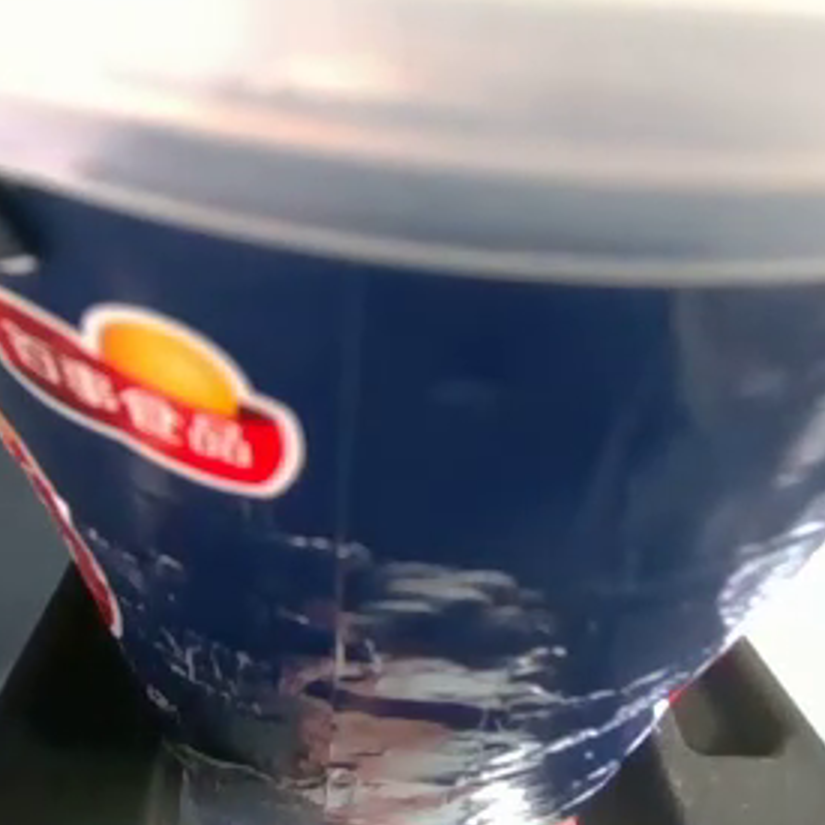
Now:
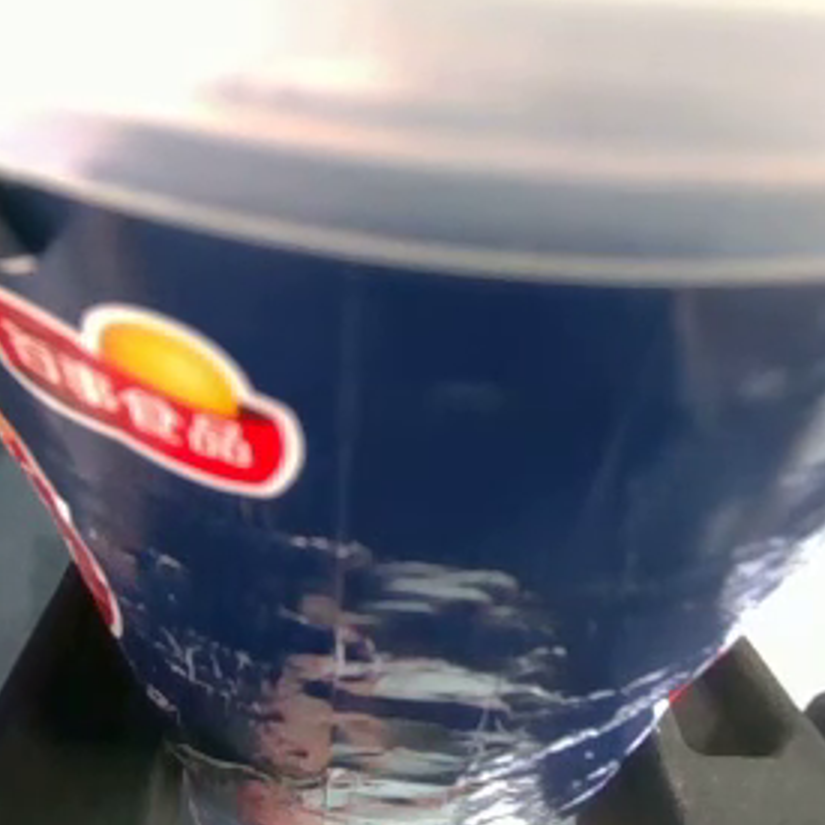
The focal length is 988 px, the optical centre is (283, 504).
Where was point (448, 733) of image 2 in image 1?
on the gripper
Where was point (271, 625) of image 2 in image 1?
on the gripper
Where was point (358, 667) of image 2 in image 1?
on the gripper
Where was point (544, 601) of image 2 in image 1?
on the gripper
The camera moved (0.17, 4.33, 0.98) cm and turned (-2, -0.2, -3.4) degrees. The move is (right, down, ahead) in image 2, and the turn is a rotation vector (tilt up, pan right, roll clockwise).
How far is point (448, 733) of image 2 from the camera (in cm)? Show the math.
In image 1: it moves with the camera, so can't triangulate
Depth by eye ~ 7.1 cm
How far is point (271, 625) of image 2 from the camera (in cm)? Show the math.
In image 1: it moves with the camera, so can't triangulate
Depth by eye ~ 6.1 cm
